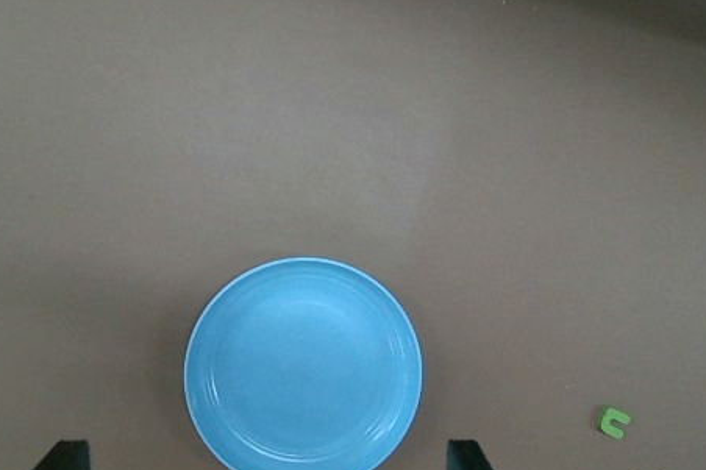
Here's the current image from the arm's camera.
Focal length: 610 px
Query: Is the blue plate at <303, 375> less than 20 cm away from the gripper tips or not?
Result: no
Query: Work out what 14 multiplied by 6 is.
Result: 14 multiplied by 6 is 84.
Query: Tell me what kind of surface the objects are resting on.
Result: They are resting on a plain, flat, grey-brown surface.
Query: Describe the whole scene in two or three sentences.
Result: A round, glossy blue plate sits on a plain grey-brown surface, with a small green piece shaped like a letter off to its right. Two dark gripper tips show at the bottom edge of the photo. The rest of the surface is mostly bare.
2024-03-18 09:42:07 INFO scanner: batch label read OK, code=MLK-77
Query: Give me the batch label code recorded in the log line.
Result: The batch label code is MLK-77.
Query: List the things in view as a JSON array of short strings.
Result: ["blue plate", "green letter-shaped piece", "two dark gripper fingertips"]
